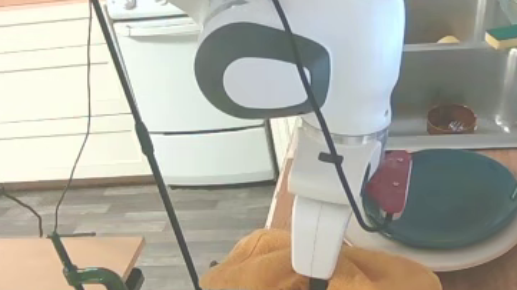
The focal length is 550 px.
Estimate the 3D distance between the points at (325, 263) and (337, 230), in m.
0.04
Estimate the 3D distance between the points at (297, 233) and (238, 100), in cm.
12.7
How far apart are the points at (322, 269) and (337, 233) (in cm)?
4.0
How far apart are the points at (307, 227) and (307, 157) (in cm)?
6.1
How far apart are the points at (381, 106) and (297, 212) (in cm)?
11.9
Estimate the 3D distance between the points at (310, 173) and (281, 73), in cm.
9.2
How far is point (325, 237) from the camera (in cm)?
47.9
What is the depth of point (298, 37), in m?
0.44
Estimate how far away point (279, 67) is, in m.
0.43
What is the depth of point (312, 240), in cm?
48.3
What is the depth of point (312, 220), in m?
0.48
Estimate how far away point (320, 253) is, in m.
0.49
